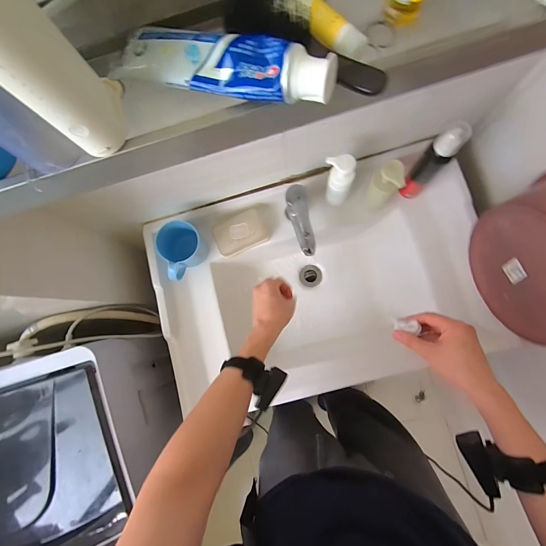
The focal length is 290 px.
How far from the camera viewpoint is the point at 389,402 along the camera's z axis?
4.491ft

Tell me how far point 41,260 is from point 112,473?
1.244ft

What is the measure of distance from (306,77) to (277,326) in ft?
1.275

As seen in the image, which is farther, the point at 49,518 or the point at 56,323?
the point at 56,323

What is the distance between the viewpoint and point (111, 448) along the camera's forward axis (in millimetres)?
494

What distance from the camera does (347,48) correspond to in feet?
0.757

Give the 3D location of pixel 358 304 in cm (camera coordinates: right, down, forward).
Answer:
(21.5, 8.0, 73.2)

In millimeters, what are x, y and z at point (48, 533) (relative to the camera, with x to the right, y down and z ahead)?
(-373, 432, 482)

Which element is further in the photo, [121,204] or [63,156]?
[121,204]

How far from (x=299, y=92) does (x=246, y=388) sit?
38.1 cm

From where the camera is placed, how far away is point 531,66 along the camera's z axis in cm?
46.8

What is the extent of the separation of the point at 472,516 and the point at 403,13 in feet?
5.802

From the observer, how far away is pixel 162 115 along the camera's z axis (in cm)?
27.1

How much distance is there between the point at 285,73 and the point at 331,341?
0.610 m

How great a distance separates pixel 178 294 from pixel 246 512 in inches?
16.52

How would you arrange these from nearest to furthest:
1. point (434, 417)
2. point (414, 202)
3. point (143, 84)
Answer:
1. point (143, 84)
2. point (414, 202)
3. point (434, 417)

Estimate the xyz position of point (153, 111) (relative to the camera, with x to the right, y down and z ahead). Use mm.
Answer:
(-111, -149, 269)

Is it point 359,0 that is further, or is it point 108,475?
point 108,475

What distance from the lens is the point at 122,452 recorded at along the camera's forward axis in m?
0.506

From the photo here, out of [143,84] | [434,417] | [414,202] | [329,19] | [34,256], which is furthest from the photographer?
[434,417]

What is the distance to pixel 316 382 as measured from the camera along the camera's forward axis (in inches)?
25.24

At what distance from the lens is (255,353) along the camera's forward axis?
0.472 meters

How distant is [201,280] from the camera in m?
0.681
